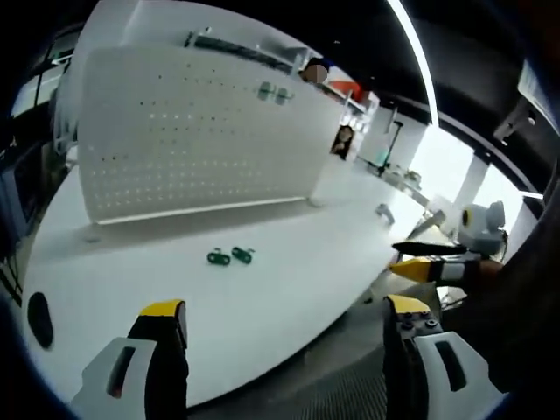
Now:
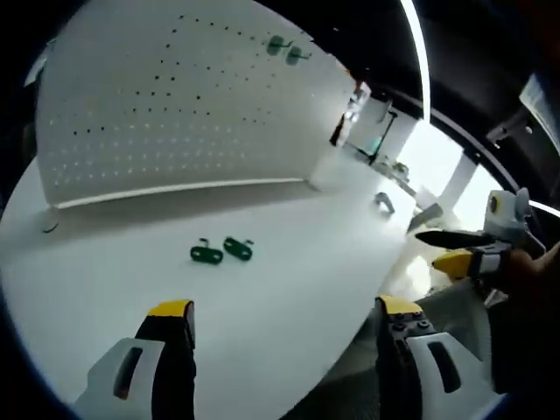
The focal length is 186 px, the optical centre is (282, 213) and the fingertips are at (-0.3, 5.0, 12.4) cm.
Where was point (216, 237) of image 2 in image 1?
[225, 246]
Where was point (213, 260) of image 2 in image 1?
[223, 263]
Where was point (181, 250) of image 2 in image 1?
[199, 256]
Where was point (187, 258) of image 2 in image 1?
[204, 261]
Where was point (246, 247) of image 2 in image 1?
[248, 254]
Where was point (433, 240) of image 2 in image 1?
[404, 249]
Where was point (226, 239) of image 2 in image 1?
[233, 248]
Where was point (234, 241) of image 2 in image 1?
[239, 250]
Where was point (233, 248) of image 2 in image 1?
[238, 255]
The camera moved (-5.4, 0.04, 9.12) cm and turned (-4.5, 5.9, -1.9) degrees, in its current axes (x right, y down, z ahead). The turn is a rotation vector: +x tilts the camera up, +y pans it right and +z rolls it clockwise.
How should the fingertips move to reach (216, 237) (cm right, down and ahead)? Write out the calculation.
In image 1: (225, 246)
Lens distortion: too large to triangulate
Depth by eye ≈ 27.0 cm
Right of the camera ≈ -10.2 cm
Down from the camera ≈ 3.6 cm
Offset = (right, down, depth) - fingertips = (-10.2, 3.6, 27.0) - (-0.3, 5.0, 12.4) = (-9.9, -1.4, 14.6) cm
Would closing now pinch that exact spot? no
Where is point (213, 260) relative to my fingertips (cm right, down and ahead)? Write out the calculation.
In image 1: (223, 263)
Lens distortion: small
Without the rotation = (223, 263) rotated by (4.5, -5.9, 1.9) degrees = (201, 247)
Disparity in y = 247 - 260 = -13 px
Pixels from centre = 247 - 213 = 34 px
Depth = (focal length · move down - pixels from centre · move ahead) / disparity = (186 · 0.04 - 34 · 9.12) / (-13) = (7.44 - 310.08) / (-13) = -302.64 / (-13) = 23.3 cm
Right of the camera ≈ -9.3 cm
Down from the camera ≈ 6.2 cm
Offset = (right, down, depth) - fingertips = (-9.3, 6.2, 23.3) - (-0.3, 5.0, 12.4) = (-9.0, 1.2, 10.9) cm
Would closing now pinch that exact spot? no
